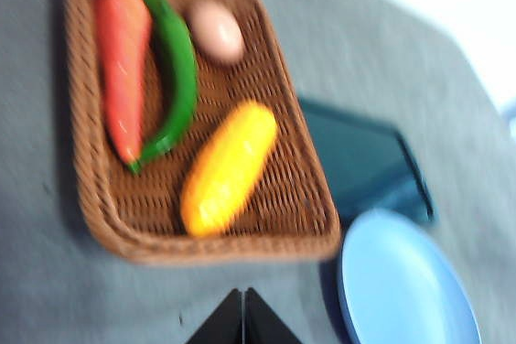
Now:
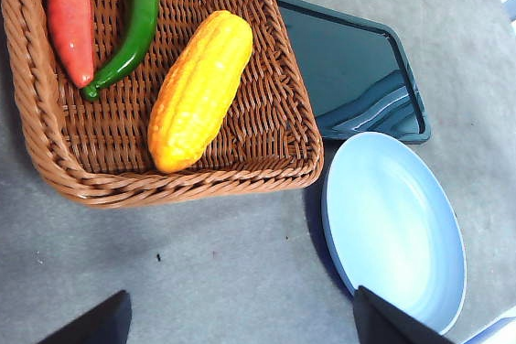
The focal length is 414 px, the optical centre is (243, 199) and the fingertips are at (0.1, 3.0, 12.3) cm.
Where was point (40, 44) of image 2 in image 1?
[100, 122]
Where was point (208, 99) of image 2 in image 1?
[236, 174]
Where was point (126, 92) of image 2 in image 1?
[162, 167]
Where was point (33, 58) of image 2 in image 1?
[93, 132]
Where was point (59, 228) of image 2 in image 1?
[91, 284]
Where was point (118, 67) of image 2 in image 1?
[159, 144]
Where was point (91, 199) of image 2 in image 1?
[130, 254]
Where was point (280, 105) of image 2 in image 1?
[299, 182]
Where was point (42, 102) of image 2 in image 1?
[97, 167]
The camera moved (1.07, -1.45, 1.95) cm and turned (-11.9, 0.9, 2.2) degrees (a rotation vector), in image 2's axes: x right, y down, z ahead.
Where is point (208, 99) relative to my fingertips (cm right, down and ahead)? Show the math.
In image 1: (236, 174)
Lens distortion: small
Corrected for the turn = (236, 174) rotated by (11.9, -0.9, -2.2) degrees = (226, 86)
Shift in x = 226 − 208 = 18 px
Pixels from centre = 226 − 243 = -17 px
Depth = (focal length × move right − pixels from centre × move ahead) / shift = (414 × 1.07 − (-17) × 1.95) / 18 = (442.98 − (-33.15)) / 18 = 476.13 / 18 = 26.5 cm
Right of the camera = (x − centre x) × depth / focal length = (208 − 243) × 26.5 / 414 = -2.2 cm
Down from the camera = (y − centre y) × depth / focal length = (99 − 199) × 26.5 / 414 = -6.4 cm
Offset = (right, down, depth) − fingertips = (-2.2, -6.4, 26.5) − (0.1, 3.0, 12.3) = (-2.3, -9.4, 14.2) cm
Would the fingertips close on that exact spot? no
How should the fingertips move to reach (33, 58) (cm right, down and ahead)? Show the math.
In image 1: (93, 132)
Lens distortion: small
Corrected for the turn = (93, 132) rotated by (11.9, -0.9, -2.2) degrees = (72, 45)
Shift in x = 72 − 33 = 39 px
Pixels from centre = 72 − 243 = -171 px
Depth = (focal length × move right − pixels from centre × move ahead) / shift = (414 × 1.07 − (-171) × 1.95) / 39 = (442.98 − (-333.45)) / 39 = 776.43 / 39 = 19.9 cm
Right of the camera = (x − centre x) × depth / focal length = (33 − 243) × 19.9 / 414 = -10.1 cm
Down from the camera = (y − centre y) × depth / focal length = (58 − 199) × 19.9 / 414 = -6.8 cm
Offset = (right, down, depth) − fingertips = (-10.1, -6.8, 19.9) − (0.1, 3.0, 12.3) = (-10.2, -9.8, 7.6) cm
Would the fingertips close on that exact spot? no
